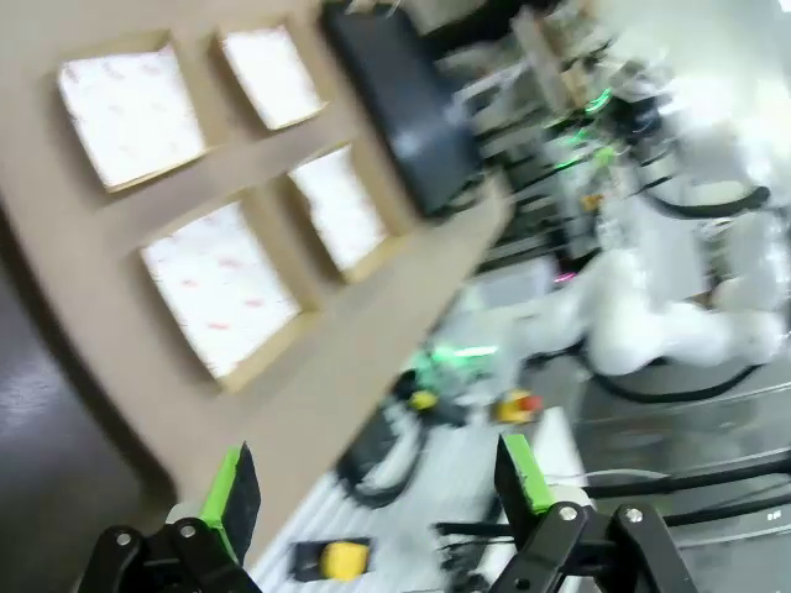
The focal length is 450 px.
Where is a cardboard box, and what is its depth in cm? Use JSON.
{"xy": [312, 213], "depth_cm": 46.1}
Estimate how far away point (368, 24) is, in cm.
65.3
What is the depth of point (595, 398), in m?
3.811
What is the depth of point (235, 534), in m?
0.104
